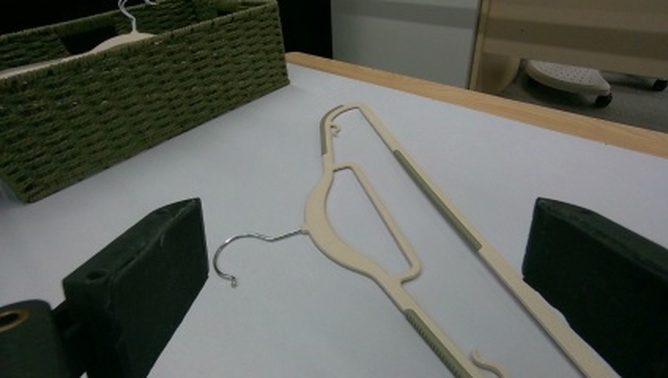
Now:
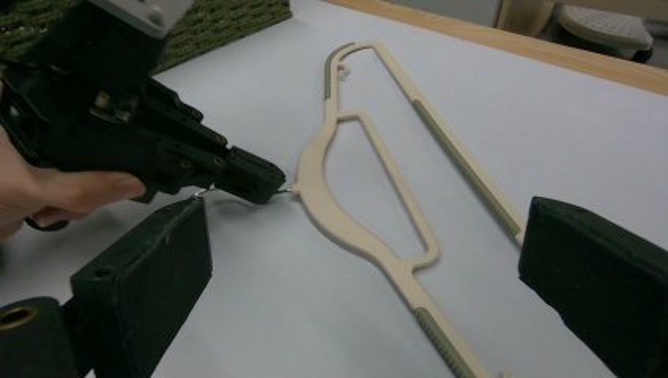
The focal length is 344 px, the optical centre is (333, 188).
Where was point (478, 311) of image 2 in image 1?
[452, 309]
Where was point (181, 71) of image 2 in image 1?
[199, 133]
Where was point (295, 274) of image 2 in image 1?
[307, 291]
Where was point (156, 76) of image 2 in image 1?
[178, 137]
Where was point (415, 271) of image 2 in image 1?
[402, 283]
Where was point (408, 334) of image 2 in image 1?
[399, 330]
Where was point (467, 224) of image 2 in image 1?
[441, 245]
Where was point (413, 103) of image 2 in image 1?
[394, 153]
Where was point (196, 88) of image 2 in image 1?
[212, 148]
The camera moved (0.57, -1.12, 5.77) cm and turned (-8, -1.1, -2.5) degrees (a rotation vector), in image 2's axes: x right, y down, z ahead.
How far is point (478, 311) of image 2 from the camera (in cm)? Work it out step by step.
Match in image 1: (452, 309)
Lens distortion: small
Corrected for the turn = (452, 309) rotated by (8, 1.1, 2.5) degrees = (450, 263)
Shift in y = 263 - 311 = -48 px
Pixels from centre = 263 - 188 = 75 px
Depth = (focal length * move down - pixels from centre * move ahead) / shift = (344 * (-1.12) - 75 * 5.77) / (-48) = (-385.28 - 432.75) / (-48) = -818.03 / (-48) = 17.0 cm
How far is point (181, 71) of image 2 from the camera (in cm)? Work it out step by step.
Match in image 1: (199, 133)
Lens distortion: small
Corrected for the turn = (199, 133) rotated by (8, 1.1, 2.5) degrees = (206, 77)
Shift in x = 206 - 181 = 25 px
Pixels from centre = 206 - 333 = -127 px
Depth = (focal length * move right - pixels from centre * move ahead) / shift = (344 * 0.57 - (-127) * 5.77) / 25 = (196.08 - (-732.79)) / 25 = 928.87 / 25 = 37.2 cm
